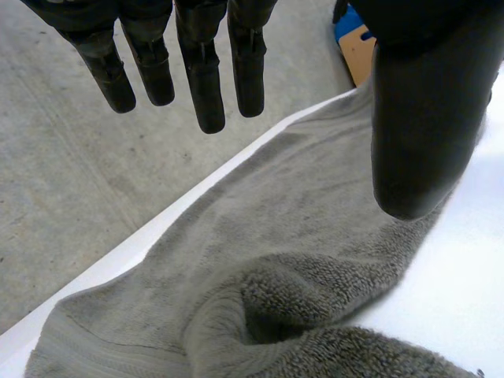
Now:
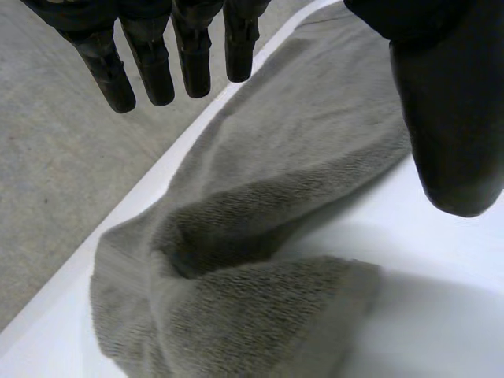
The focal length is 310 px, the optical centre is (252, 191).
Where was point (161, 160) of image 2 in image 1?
[139, 231]
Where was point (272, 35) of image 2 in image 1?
[265, 131]
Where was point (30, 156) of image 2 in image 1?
[0, 208]
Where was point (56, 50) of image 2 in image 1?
[60, 114]
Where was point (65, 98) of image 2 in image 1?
[56, 157]
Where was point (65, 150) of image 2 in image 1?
[41, 208]
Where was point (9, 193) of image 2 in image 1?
out of view
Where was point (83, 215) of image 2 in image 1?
[39, 280]
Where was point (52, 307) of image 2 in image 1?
out of view
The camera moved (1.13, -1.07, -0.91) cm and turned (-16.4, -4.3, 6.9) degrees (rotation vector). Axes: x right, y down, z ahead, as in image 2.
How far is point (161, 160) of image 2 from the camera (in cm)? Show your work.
Same point in image 1: (139, 231)
Lens distortion: small
Corrected for the turn = (139, 231) rotated by (16.4, 4.3, -6.9) degrees = (165, 154)
Disparity in y = 154 - 160 = -6 px, too small to triangulate
Depth by eye: about 67.4 cm
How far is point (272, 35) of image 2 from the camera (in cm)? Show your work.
Same point in image 1: (265, 131)
Lens distortion: small
Corrected for the turn = (265, 131) rotated by (16.4, 4.3, -6.9) degrees = (277, 27)
Disparity in y = 27 - 35 = -8 px, too small to triangulate
Depth by eye: about 90.7 cm
